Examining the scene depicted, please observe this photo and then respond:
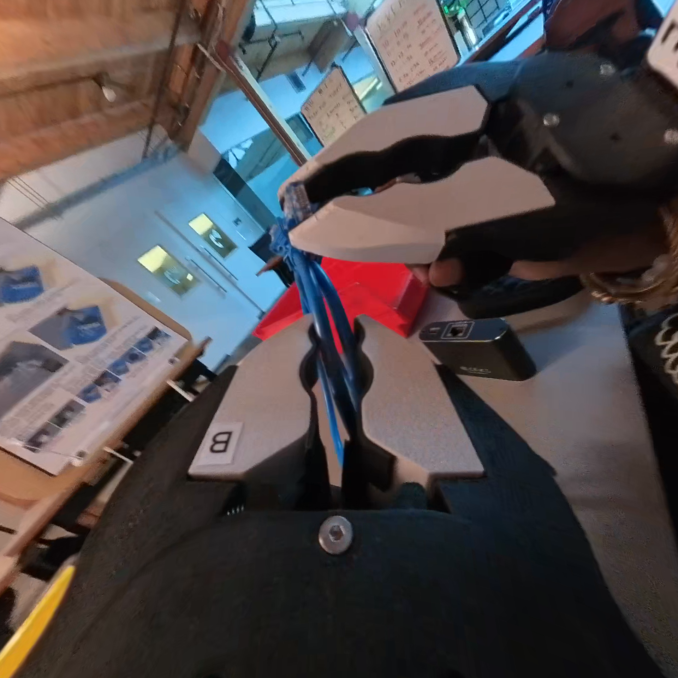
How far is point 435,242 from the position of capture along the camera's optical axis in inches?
3.77

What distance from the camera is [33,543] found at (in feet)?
4.20

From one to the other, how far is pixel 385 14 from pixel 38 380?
1558 mm

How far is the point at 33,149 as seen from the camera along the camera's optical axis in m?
3.26

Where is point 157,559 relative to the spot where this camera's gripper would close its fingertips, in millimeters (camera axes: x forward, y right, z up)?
(-97, -29, -46)

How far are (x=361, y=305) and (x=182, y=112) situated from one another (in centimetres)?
608.0

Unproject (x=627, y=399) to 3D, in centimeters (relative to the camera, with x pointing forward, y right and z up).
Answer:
(16.4, 16.7, -3.5)

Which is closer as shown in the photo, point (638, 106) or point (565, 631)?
point (565, 631)

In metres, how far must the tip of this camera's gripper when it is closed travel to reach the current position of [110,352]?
0.55

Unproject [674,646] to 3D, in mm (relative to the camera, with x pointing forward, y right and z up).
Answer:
(104, 122, -112)

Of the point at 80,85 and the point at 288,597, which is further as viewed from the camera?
the point at 80,85

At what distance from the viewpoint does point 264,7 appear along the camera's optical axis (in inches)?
167.47

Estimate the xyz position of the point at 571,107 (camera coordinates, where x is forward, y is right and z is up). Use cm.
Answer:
(10.7, 8.8, 8.7)

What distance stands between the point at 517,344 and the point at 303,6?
7.22m

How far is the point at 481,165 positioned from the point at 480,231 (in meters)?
0.03

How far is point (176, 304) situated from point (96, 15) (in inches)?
124.63

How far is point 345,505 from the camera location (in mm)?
82

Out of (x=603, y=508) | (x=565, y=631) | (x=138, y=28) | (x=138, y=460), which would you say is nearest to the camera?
(x=565, y=631)

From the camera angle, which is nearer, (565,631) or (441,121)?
(565,631)

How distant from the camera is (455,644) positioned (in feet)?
0.13

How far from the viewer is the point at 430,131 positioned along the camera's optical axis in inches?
4.33

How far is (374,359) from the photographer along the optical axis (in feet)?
0.32

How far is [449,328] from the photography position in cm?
23.3

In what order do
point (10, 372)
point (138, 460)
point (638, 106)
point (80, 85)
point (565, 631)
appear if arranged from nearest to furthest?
1. point (565, 631)
2. point (138, 460)
3. point (638, 106)
4. point (10, 372)
5. point (80, 85)

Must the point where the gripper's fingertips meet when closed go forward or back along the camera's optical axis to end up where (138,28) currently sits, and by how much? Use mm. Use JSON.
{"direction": "forward", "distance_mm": 2903}

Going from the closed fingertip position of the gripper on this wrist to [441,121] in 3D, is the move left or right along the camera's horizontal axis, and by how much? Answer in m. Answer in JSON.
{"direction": "right", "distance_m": 0.041}

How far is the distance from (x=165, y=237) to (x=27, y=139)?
1683 mm
